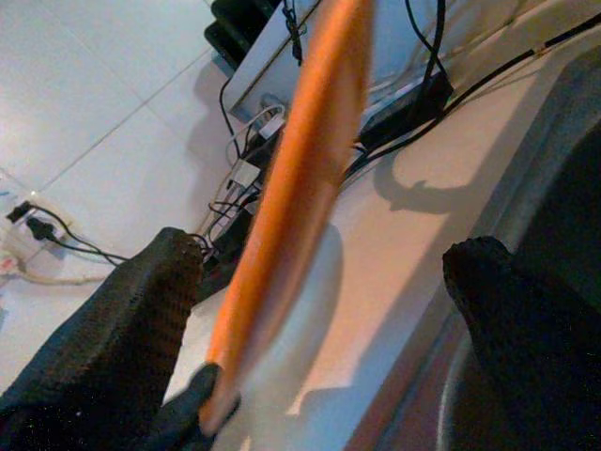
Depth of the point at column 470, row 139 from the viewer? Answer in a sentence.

In camera coordinates, the point at column 470, row 139 has a depth of 14.1 in.

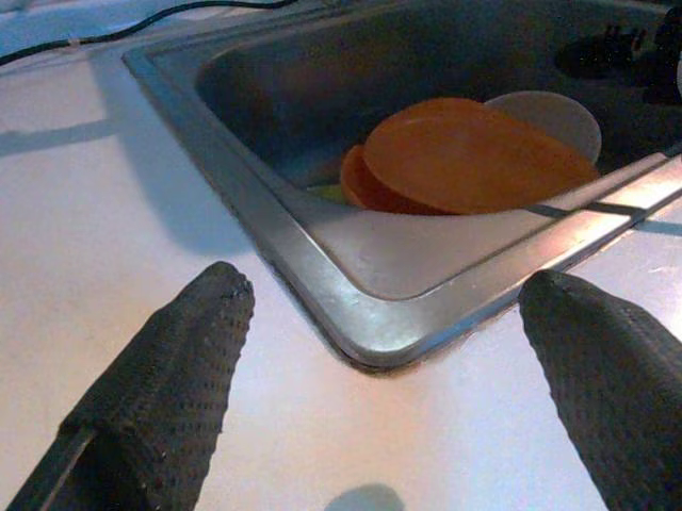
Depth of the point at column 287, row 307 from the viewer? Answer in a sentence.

In camera coordinates, the point at column 287, row 307 has a depth of 6.5 in.

